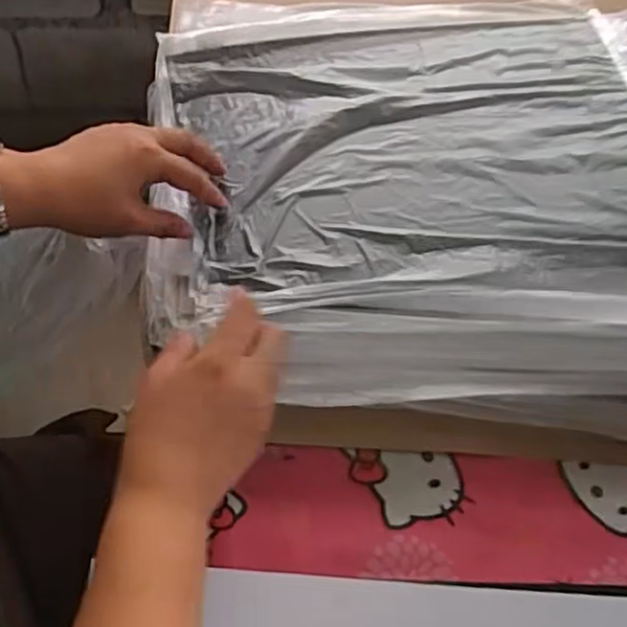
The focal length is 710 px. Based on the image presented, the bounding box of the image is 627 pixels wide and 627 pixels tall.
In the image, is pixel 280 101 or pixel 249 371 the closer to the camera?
pixel 249 371

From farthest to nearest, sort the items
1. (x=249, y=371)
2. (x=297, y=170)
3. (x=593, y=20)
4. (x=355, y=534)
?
(x=593, y=20), (x=297, y=170), (x=355, y=534), (x=249, y=371)

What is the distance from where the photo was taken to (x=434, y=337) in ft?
1.691

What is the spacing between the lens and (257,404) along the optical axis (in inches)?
15.90

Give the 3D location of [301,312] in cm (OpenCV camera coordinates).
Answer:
(-1.1, 0.0, 49.3)

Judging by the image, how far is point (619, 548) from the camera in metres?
0.527

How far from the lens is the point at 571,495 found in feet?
1.775

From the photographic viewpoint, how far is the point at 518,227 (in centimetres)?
55.0

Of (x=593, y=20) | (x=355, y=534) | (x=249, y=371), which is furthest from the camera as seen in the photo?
(x=593, y=20)

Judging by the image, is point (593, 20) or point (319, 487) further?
point (593, 20)

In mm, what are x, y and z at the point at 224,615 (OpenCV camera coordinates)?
(-72, 239, 547)

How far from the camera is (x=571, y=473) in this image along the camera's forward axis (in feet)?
1.798

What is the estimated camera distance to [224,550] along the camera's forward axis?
47.2cm

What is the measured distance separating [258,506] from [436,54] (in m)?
0.406

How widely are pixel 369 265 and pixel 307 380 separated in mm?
93

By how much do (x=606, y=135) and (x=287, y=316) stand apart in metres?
0.311

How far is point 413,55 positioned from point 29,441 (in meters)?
0.457

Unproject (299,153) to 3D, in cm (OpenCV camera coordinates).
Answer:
(-1.4, -12.2, 55.6)

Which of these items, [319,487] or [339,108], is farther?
[339,108]

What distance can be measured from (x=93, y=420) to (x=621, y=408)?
1.316 feet

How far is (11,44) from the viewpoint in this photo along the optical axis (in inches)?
48.30

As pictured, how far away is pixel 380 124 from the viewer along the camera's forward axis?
1.901 ft

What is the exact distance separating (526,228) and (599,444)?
16.5 cm
